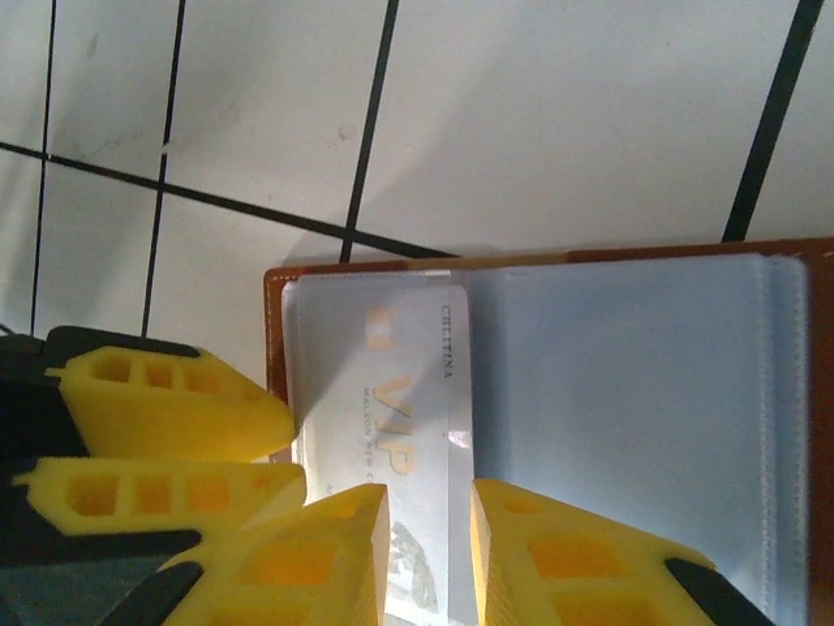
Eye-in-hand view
How far ahead of your fingertips is the brown cover seen at x=276, y=326, counting only the way the gripper faces? Answer: 3.2 inches
how far left or right do the fingers have to go to be in line with the brown cover seen at x=276, y=326 Answer: 1.9 inches to the left
